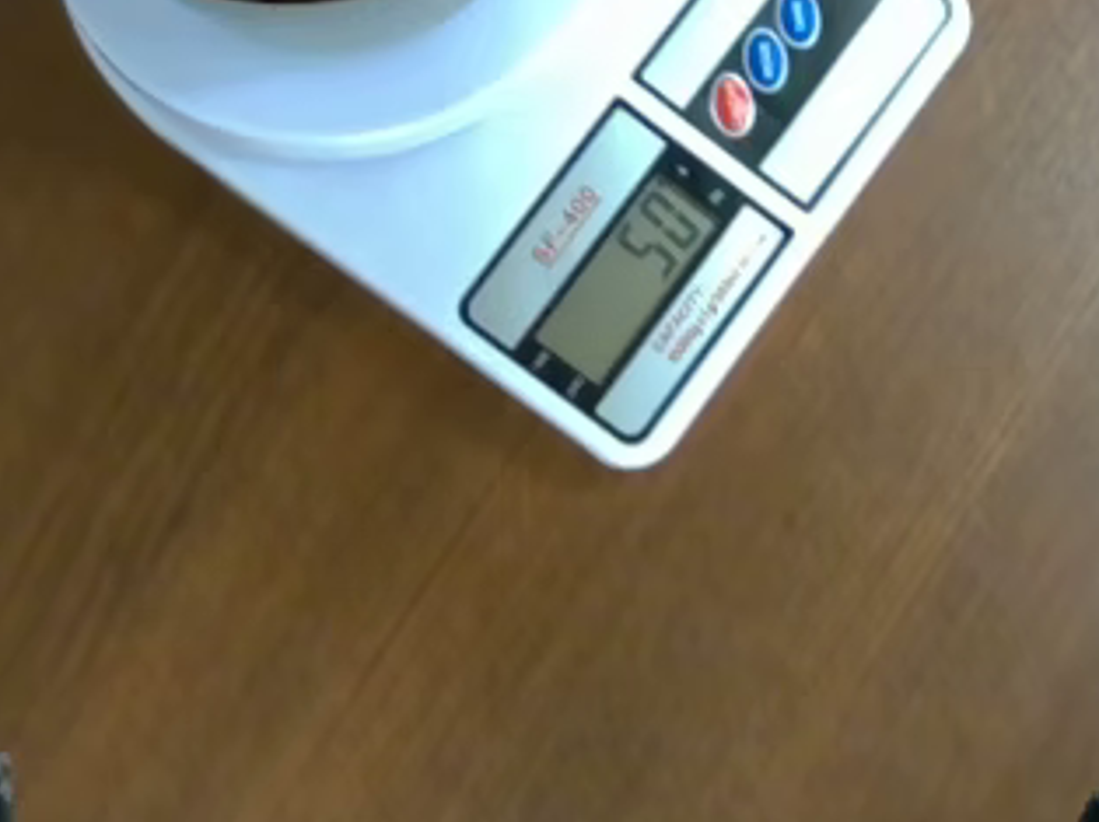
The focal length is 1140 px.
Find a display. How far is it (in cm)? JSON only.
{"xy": [663, 236], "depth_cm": 28.2}
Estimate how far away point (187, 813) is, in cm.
28.5
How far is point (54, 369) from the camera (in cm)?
29.8
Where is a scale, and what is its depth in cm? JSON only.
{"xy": [568, 148], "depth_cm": 28.0}
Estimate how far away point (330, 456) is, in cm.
29.5
